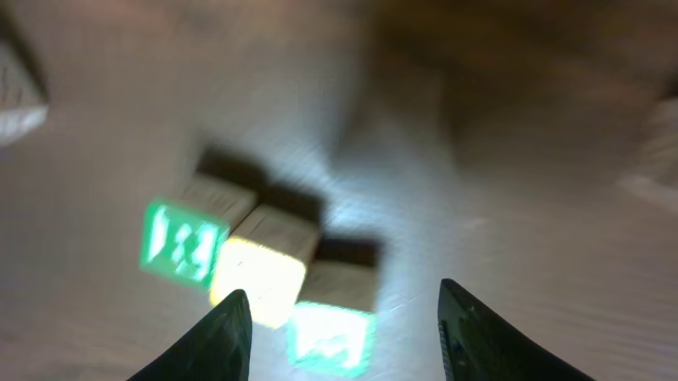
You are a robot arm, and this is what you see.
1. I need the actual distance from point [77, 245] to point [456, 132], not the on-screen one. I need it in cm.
18.5 centimetres
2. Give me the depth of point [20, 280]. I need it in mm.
184 millimetres
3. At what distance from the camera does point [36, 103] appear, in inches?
5.6 inches
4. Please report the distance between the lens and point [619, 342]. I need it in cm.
14.3 centimetres
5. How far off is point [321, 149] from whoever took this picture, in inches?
5.3 inches
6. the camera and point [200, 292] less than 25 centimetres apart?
yep
